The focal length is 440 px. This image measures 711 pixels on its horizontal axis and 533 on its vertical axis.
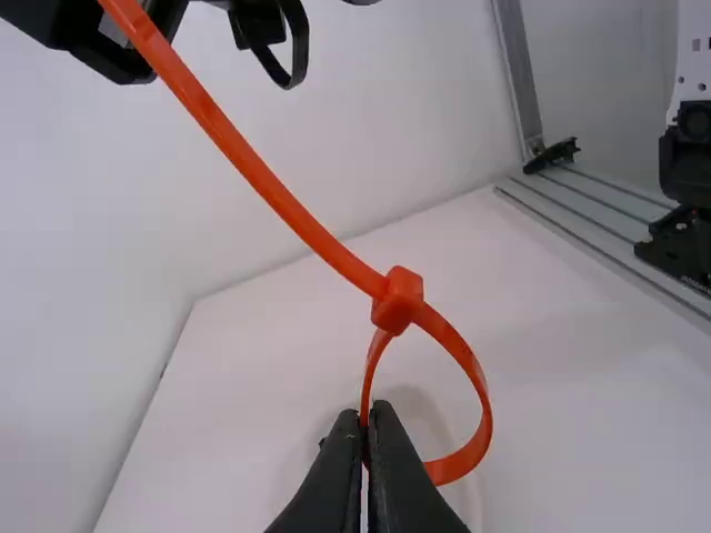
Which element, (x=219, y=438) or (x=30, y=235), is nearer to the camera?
(x=219, y=438)

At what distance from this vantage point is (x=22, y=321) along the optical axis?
1.683ft

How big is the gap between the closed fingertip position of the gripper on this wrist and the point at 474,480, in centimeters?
30.4

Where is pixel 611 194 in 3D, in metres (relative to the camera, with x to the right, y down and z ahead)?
(0.361, -0.111, 0.631)

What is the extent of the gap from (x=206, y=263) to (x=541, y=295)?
26.66 inches

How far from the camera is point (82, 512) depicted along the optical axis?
1.598ft

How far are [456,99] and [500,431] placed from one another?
0.654 meters

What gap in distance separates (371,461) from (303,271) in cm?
81.1

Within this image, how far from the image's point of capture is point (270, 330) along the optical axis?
0.713 metres

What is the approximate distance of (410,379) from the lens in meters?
0.496

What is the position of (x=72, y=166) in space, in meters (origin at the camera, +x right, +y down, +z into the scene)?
(-0.500, -0.179, 0.734)

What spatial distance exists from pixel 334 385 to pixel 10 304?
395 mm

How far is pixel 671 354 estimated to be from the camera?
40.0cm

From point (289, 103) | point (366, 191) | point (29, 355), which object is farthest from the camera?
point (366, 191)

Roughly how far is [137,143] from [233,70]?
8.97 inches

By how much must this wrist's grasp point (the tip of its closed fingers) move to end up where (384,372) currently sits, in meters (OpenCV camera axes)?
(0.023, 0.088, 0.426)

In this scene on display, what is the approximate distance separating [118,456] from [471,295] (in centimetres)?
51.9

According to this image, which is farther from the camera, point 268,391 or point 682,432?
point 268,391

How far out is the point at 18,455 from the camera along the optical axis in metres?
0.445

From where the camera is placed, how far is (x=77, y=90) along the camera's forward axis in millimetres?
753

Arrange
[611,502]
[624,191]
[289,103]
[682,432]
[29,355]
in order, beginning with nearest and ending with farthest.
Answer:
[611,502] → [682,432] → [29,355] → [624,191] → [289,103]

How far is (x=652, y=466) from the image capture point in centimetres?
32.4

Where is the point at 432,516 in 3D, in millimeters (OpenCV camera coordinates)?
(8, 31, 54)

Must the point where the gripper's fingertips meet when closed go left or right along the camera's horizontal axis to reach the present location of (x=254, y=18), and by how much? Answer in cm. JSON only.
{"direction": "left", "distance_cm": 5.0}

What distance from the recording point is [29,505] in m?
0.436

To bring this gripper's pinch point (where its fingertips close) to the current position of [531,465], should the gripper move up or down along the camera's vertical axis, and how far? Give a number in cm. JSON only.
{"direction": "down", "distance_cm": 12.8}

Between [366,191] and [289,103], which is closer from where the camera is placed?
[289,103]
